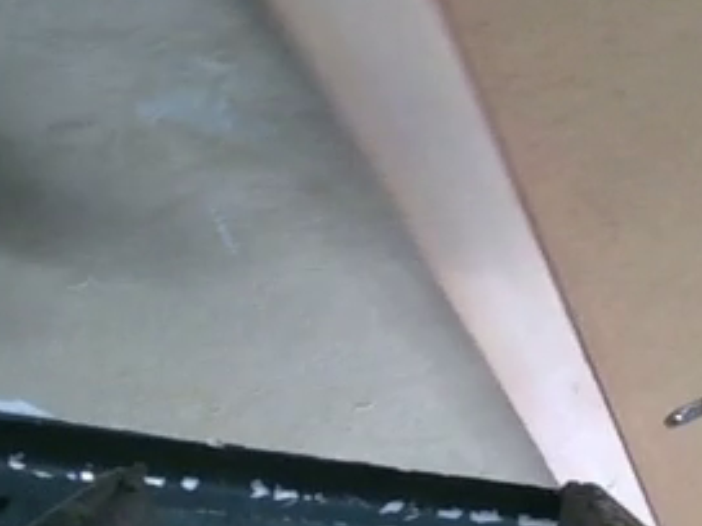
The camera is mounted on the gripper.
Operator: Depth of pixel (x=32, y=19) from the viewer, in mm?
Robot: 126 mm
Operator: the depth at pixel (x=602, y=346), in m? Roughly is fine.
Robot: 0.21 m
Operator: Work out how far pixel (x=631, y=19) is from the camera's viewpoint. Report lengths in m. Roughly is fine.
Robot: 0.14 m
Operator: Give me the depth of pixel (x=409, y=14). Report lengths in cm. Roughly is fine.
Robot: 12 cm
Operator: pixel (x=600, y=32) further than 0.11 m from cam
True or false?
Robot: true
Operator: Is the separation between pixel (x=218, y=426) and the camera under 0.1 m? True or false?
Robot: false
